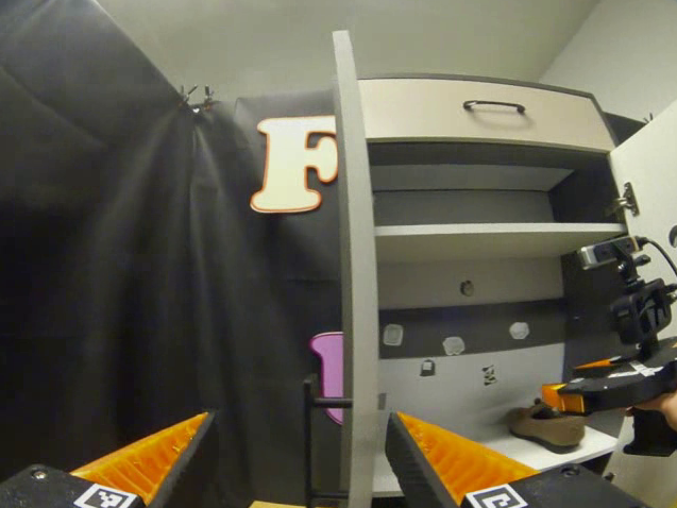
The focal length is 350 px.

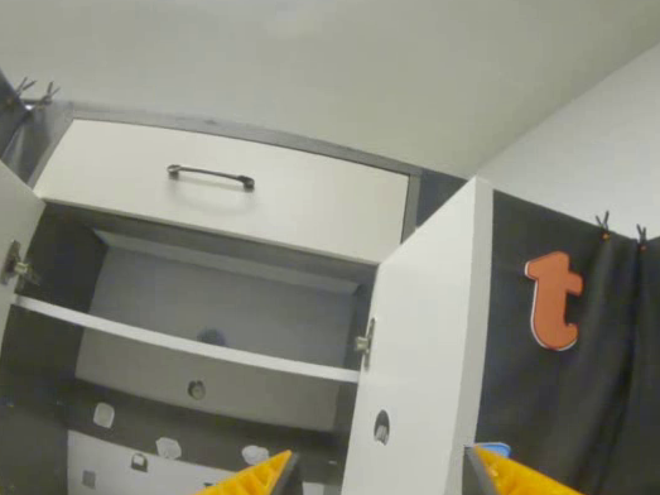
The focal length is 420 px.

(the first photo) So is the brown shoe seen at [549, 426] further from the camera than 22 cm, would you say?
Yes.
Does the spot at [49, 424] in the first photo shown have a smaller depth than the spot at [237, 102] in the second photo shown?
Yes.
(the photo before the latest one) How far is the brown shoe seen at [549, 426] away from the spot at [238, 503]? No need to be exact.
92 cm.
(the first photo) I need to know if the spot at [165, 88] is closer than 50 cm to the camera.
No.
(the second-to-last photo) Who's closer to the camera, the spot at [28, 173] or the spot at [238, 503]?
The spot at [28, 173].
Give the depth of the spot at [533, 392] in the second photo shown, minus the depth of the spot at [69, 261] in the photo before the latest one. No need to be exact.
35 cm.
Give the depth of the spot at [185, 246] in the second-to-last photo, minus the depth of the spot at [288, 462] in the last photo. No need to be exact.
66 cm.
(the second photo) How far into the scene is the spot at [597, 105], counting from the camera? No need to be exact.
168 cm.
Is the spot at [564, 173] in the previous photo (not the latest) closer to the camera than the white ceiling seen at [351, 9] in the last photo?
Yes.
